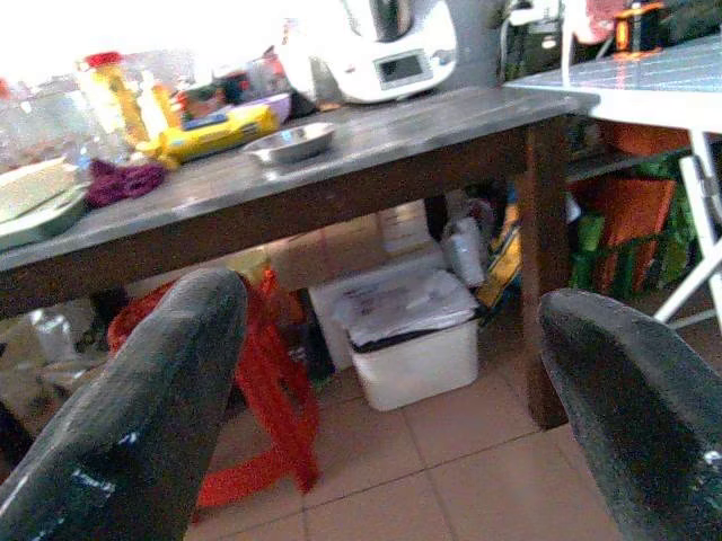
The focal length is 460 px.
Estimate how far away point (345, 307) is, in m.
1.14
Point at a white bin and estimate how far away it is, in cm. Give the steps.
Location: (430, 357)
Endpoints: (359, 379), (476, 355)
Size in the image = sqrt((476 - 359)^2 + (379 - 355)^2) = 119 px
Physical size ≈ 28.8 cm
Distance = focal length * physical size / size in the image = 460 * 28.8 / 119 = 111.3 cm
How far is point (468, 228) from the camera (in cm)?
118.7
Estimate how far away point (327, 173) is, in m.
0.62
